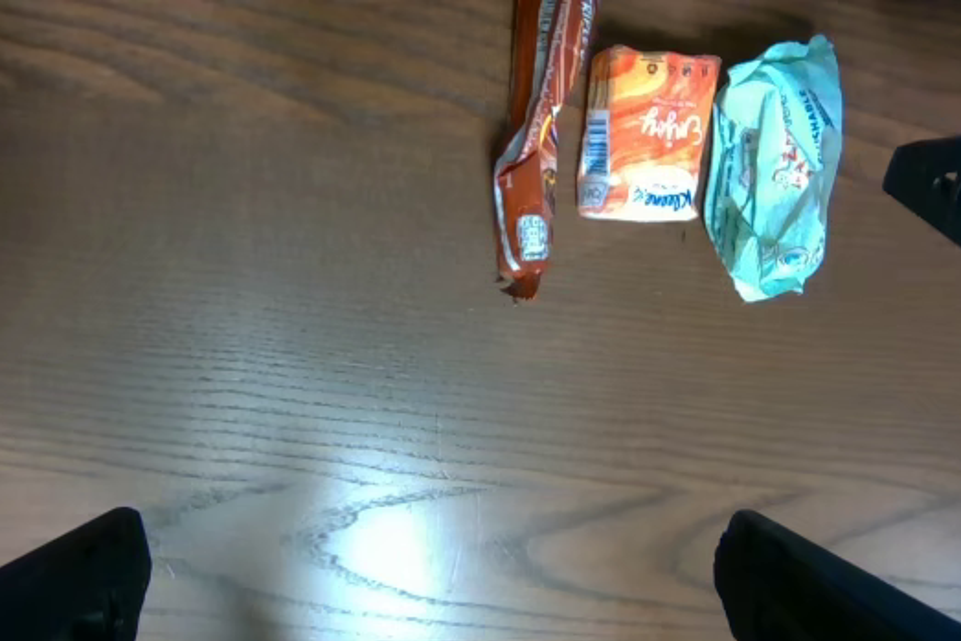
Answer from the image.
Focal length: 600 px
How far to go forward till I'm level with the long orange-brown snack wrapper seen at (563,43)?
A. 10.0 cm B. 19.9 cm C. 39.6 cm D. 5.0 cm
B.
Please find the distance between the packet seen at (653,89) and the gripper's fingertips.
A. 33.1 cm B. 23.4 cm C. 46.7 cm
B.
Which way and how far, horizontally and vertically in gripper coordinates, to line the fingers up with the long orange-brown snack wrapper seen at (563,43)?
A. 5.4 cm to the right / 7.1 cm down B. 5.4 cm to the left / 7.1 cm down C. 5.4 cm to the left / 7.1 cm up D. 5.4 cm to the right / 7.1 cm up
D.
